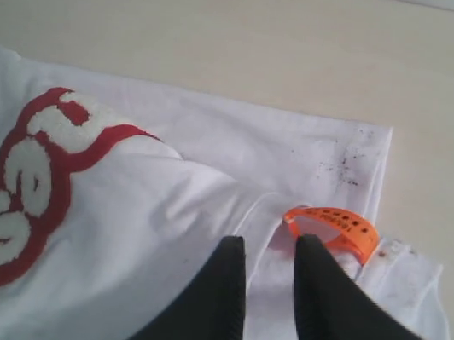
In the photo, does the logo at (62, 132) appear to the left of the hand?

Yep.

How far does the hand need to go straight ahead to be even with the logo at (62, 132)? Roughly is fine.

0.18 m.

